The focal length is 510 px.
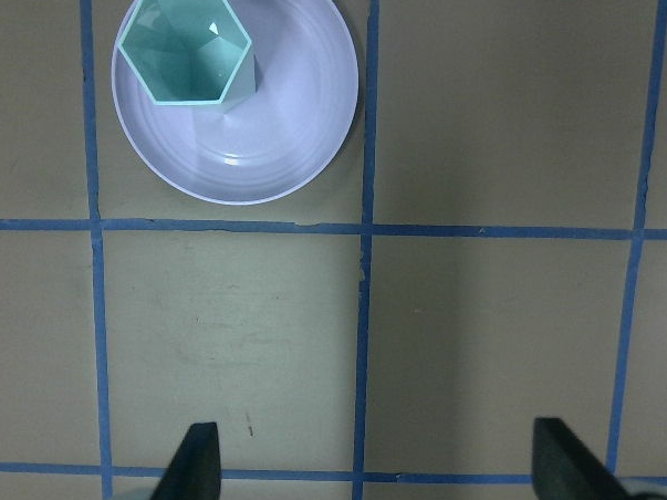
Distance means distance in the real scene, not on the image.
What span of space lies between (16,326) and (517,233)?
46.4cm

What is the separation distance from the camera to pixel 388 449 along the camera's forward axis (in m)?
0.488

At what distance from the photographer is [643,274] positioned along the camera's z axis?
1.514 feet

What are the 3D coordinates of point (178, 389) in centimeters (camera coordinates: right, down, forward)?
(-14.5, 13.1, 48.1)

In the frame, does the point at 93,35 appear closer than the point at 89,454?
Yes

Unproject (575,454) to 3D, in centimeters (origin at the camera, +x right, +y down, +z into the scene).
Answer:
(5.8, 4.9, 12.3)

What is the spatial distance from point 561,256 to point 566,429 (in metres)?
0.355

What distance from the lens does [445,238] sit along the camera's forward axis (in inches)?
18.02

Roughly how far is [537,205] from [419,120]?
0.128 m

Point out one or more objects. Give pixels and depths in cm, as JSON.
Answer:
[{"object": "cup", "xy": [186, 41], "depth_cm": 40.8}]

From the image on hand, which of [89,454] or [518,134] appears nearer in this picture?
[518,134]

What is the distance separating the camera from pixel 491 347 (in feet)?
1.552

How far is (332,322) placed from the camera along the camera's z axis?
470 millimetres

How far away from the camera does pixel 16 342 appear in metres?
0.474

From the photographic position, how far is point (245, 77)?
0.369m

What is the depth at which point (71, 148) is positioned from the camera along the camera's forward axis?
0.448 metres

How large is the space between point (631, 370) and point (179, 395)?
1.380 feet
